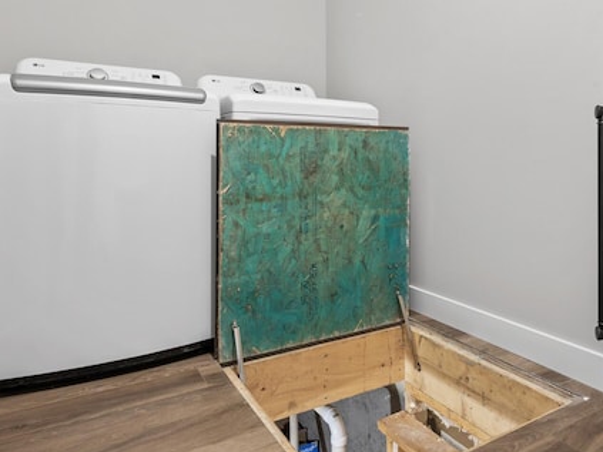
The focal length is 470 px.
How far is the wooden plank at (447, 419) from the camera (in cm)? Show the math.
Opposite edges: (403, 385), (486, 442)
Actual size ≈ 36.5 cm
Size in the image = √((486 - 403)² + (442 - 385)²) = 101 px
Distance from the camera = focal length × actual size / size in the image = 470 × 36.5 / 101 = 169.9 cm
